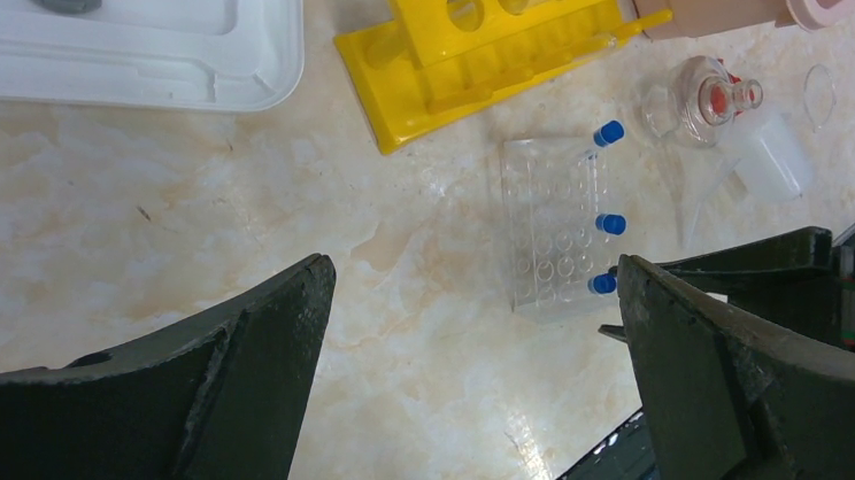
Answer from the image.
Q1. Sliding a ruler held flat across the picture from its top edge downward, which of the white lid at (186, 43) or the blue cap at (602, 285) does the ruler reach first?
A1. the white lid

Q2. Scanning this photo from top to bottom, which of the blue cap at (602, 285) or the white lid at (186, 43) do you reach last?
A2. the blue cap

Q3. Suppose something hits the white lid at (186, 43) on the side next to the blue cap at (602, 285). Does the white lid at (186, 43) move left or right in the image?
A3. left

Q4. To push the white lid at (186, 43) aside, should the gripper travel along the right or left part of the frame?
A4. left

